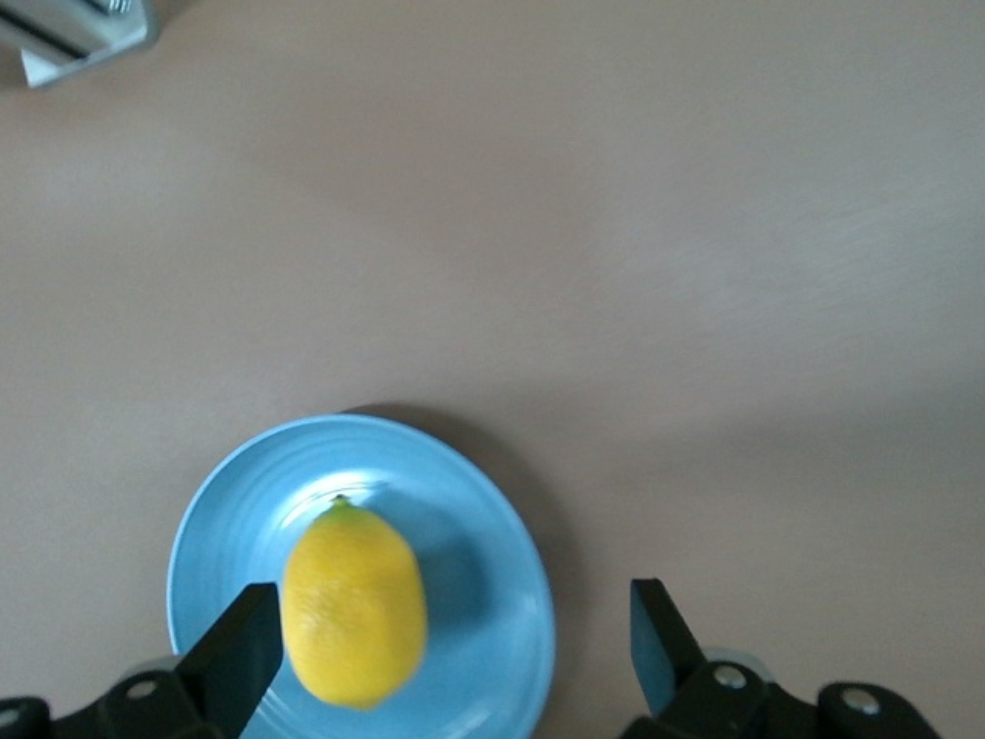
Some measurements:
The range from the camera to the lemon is 24.5 centimetres.
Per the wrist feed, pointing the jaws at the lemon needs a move down.
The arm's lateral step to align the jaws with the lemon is 4.7 centimetres left.
